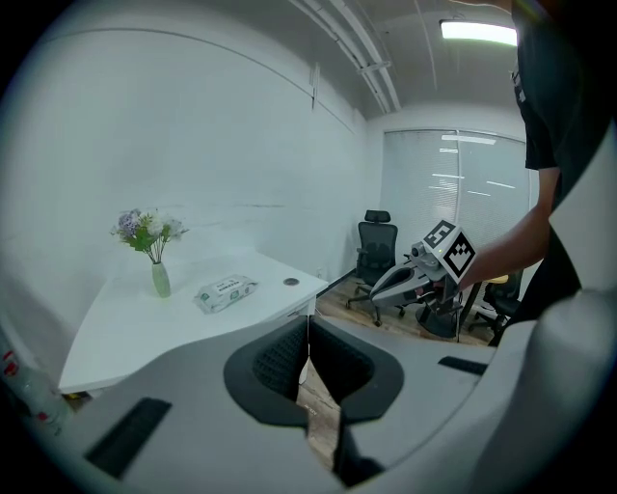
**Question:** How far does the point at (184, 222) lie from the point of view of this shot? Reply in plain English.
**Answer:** Maybe 67.8 centimeters.

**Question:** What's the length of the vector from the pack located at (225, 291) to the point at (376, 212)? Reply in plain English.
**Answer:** Looks like 217.3 centimeters.

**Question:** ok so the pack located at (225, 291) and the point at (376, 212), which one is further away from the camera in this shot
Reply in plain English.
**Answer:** It's the point at (376, 212).

